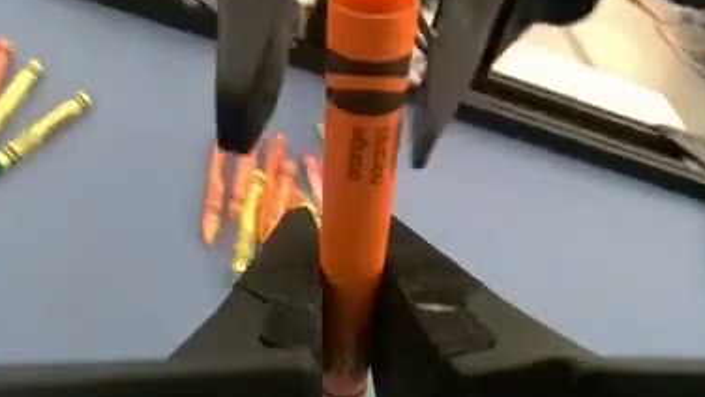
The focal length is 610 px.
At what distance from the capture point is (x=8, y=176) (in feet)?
0.98

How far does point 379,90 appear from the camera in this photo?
0.223 feet

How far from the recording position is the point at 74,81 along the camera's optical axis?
36.7 centimetres

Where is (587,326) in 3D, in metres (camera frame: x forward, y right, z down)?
(0.399, 0.141, 0.077)

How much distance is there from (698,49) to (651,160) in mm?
3550

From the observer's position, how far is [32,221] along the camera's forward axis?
28.9 cm

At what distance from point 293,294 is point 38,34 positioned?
0.39 meters

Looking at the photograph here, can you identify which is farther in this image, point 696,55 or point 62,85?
point 696,55

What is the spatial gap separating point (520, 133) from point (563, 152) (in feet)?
0.14

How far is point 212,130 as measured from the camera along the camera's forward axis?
1.276ft

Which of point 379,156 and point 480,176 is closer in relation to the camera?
point 379,156

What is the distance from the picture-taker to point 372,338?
8.9 centimetres

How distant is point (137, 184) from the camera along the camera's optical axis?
13.09 inches

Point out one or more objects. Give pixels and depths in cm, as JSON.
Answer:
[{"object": "orange crayon", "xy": [360, 147], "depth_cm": 7.2}]

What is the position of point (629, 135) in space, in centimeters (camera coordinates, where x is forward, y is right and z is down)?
(58.0, 24.6, -5.8)

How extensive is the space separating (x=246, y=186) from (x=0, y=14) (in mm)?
217

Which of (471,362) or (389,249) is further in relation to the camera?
(389,249)

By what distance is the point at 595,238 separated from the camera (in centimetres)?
46.9
